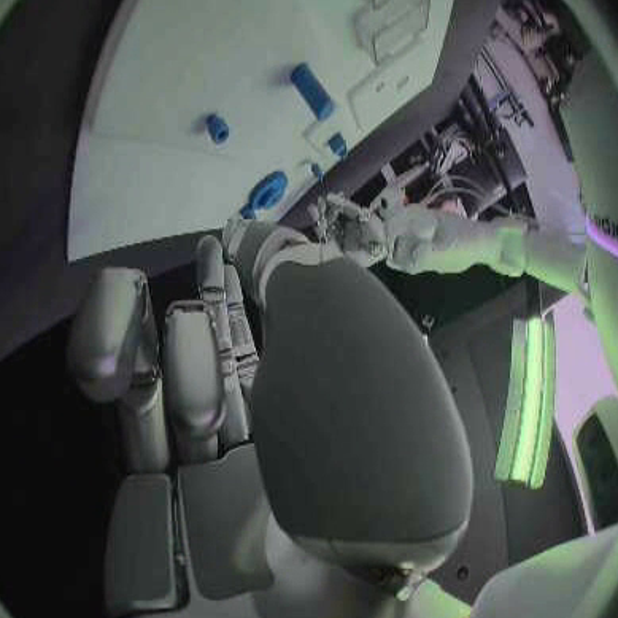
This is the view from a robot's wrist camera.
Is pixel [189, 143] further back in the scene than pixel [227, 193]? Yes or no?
no

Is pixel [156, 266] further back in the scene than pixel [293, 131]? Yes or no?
yes

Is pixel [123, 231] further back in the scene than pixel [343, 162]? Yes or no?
no

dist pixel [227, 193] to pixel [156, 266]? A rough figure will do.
14 cm

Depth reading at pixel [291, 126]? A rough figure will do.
20 cm

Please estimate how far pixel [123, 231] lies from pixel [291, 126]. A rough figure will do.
19 cm

